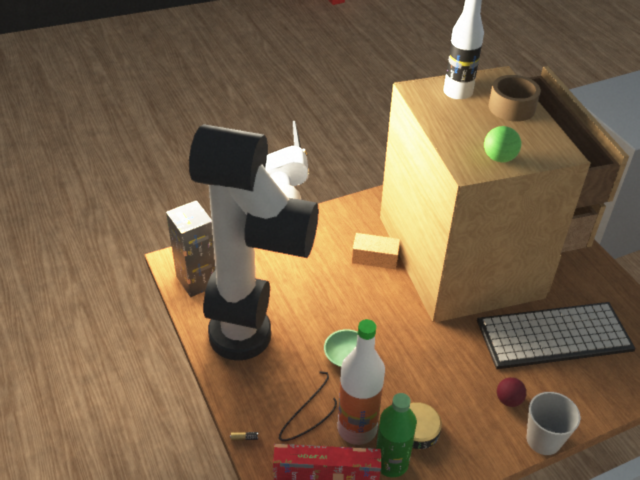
The distance between the lens and the point at (231,264) is five feet.
Looking through the camera, the ball near (502,144) is about five feet away.
Looking at the bottle near (396,436) and the point at (254,352), the camera sits closer to the bottle near (396,436).
Measured point to point, the bottle near (396,436) and the ball near (502,144) are two feet apart.
The nearer to the camera, of the box near (325,463) and the point at (250,74), is the box near (325,463).
From the lens, the point at (553,388) is about five feet away.
The distance between the lens and the point at (624,258) is ten feet.
